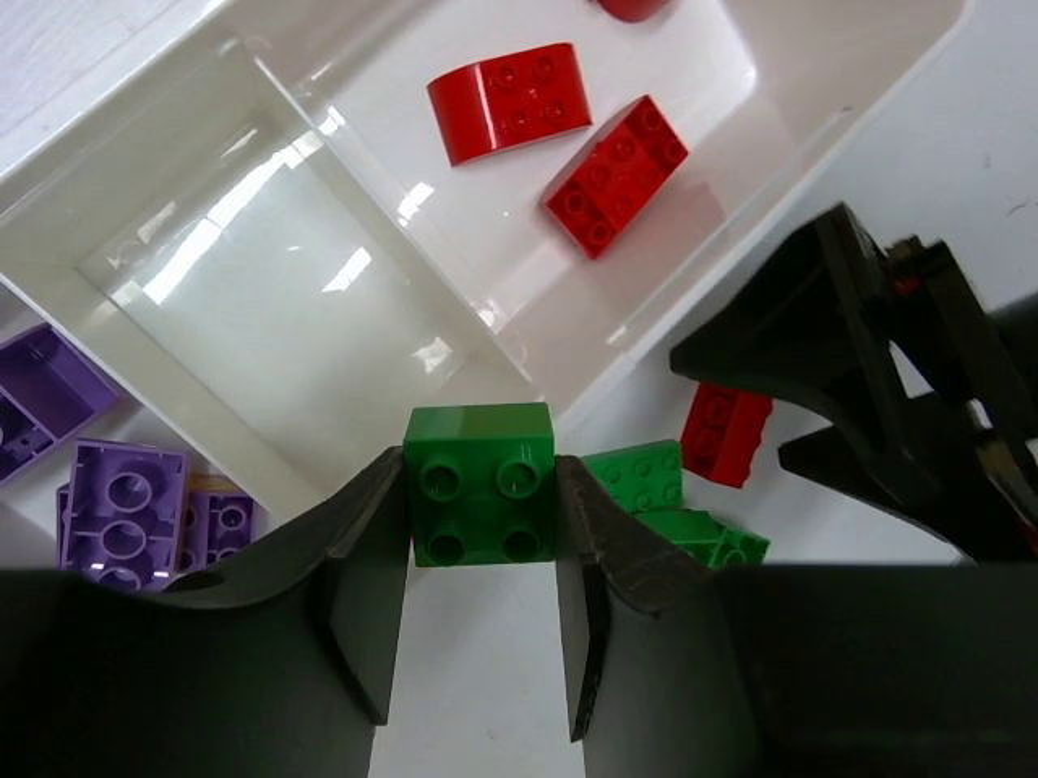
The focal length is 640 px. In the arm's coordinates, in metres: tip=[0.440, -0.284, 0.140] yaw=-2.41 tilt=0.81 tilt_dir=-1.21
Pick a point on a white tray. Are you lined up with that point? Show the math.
White tray: at (253, 234)
Going straight down, the gripper lands at: (483, 466)
Offset right in the image ≈ -0.050 m
Offset up in the image ≈ 0.064 m
Image right, in the arm's axes = (cos(yaw), sin(yaw)) = (cos(-2.41), sin(-2.41)) = (-0.744, -0.668)
Image up, in the arm's axes = (-sin(yaw), cos(yaw)) = (0.668, -0.744)
Move = offset right × image right + offset up × image up = -0.050 × (-0.744, -0.668) + 0.064 × (0.668, -0.744) = (0.080, -0.014) m
Target = tip + move = (0.440, -0.284) + (0.080, -0.014) = (0.520, -0.298) m
Distance to move = √(0.080² + (-0.014)²) = 0.081 m
Lined up (within 0.02 m)? 0.081 ≥ 0.02, so no
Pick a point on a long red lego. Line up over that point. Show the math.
Long red lego: at (725, 417)
Going straight down, the gripper lands at: (483, 466)
Offset right in the image ≈ 0.150 m
Offset up in the image ≈ -0.015 m (measured in the arm's xy plane; from this camera angle, the point appears above the landing spot)
Image right, in the arm's axes = (cos(yaw), sin(yaw)) = (cos(-2.41), sin(-2.41)) = (-0.744, -0.668)
Image up, in the arm's axes = (-sin(yaw), cos(yaw)) = (0.668, -0.744)
Move = offset right × image right + offset up × image up = 0.150 × (-0.744, -0.668) + (-0.015) × (0.668, -0.744) = (-0.122, -0.089) m
Target = tip + move = (0.440, -0.284) + (-0.122, -0.089) = (0.318, -0.373) m
Distance to move = √((-0.122)² + (-0.089)²) = 0.151 m
Lined up before moving (within 0.02 m)? 0.151 ≥ 0.02, so no
